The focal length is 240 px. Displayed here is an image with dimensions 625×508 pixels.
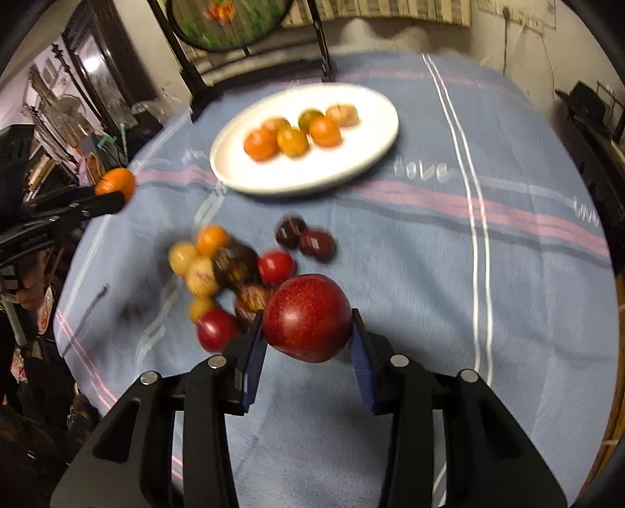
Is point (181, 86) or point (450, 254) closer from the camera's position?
point (450, 254)

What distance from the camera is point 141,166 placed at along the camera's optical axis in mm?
418

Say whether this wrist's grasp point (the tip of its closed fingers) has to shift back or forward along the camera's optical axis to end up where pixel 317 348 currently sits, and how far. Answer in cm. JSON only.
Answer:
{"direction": "back", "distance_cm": 3.0}

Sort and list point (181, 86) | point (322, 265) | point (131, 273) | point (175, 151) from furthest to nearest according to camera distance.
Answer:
point (181, 86), point (175, 151), point (131, 273), point (322, 265)

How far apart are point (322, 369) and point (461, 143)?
29.8cm

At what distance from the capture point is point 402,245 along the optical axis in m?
0.199

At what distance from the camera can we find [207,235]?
227mm

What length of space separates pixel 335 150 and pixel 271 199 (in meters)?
0.100

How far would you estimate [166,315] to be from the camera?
0.733 feet

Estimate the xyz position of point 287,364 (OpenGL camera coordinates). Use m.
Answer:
(-0.017, -0.086, -0.175)

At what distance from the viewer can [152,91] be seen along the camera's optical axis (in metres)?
1.073

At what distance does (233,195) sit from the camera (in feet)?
0.943

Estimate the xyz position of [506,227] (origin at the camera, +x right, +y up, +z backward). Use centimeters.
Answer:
(19.1, 2.7, -17.4)

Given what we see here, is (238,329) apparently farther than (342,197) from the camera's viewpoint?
No

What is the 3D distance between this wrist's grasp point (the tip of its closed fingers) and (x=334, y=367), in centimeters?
6.3

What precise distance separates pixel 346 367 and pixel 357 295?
0.191ft

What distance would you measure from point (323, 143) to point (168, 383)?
282 mm

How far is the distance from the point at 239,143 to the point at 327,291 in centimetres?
31.1

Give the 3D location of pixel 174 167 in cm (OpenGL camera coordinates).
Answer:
(-25.0, 16.4, -37.4)

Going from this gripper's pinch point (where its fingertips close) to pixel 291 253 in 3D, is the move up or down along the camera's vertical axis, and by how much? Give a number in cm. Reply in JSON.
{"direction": "up", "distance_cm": 3.8}

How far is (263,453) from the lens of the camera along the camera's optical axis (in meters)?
0.139

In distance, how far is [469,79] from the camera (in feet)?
0.985

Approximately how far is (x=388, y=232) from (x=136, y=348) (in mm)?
300

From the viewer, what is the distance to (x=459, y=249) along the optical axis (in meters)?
0.183

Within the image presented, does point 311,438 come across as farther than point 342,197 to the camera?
No

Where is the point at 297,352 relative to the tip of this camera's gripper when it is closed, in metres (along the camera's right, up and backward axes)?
(-0.007, -0.006, 0.030)

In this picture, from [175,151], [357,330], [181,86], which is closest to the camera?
[357,330]
